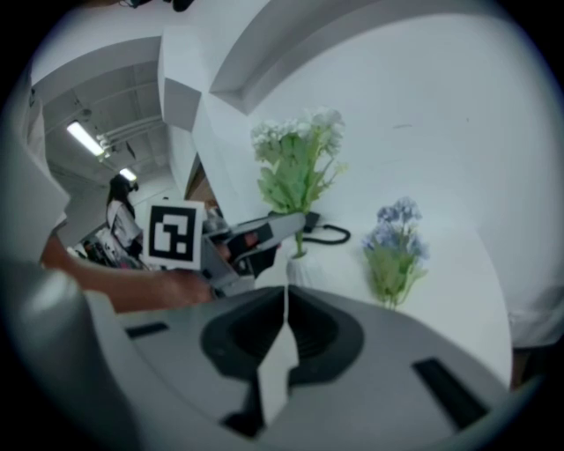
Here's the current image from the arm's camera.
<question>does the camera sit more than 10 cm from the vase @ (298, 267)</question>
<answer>Yes.</answer>
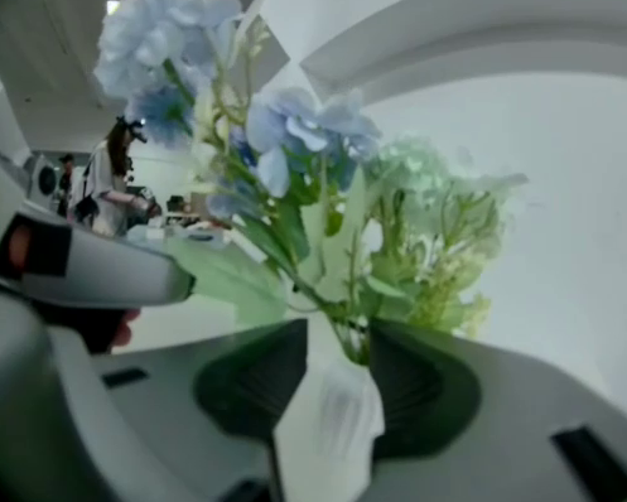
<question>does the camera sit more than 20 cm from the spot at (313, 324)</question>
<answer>Yes.</answer>
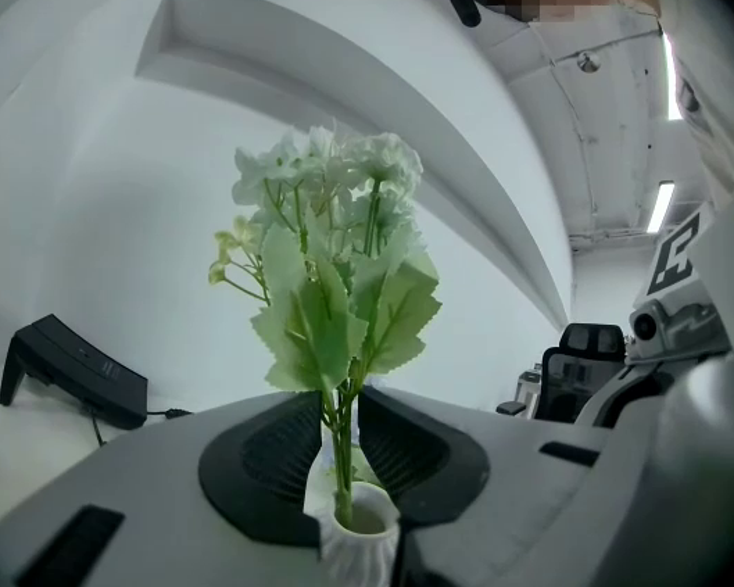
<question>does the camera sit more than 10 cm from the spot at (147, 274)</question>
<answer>Yes.</answer>
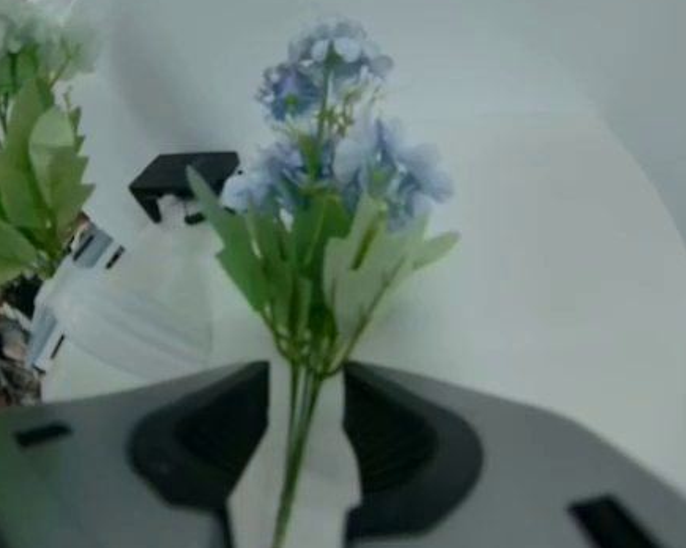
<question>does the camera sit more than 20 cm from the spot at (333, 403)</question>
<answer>No.</answer>
